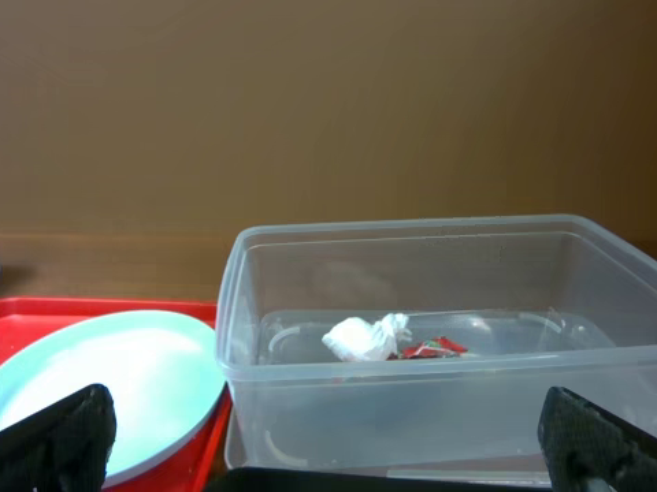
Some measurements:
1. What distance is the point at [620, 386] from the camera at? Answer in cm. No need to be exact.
26
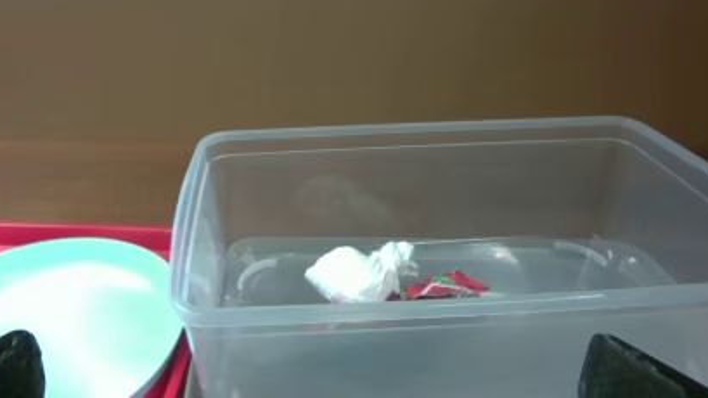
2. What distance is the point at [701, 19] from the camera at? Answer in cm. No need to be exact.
56
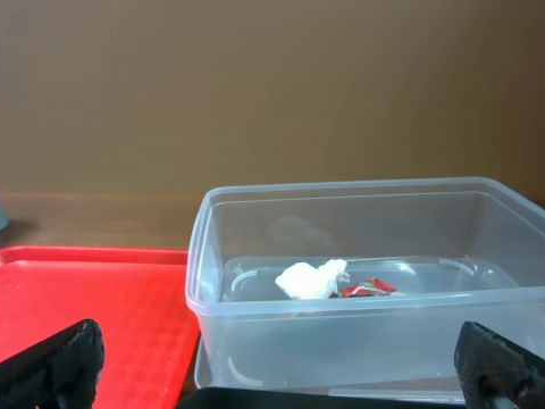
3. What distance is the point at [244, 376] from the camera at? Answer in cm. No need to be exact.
28
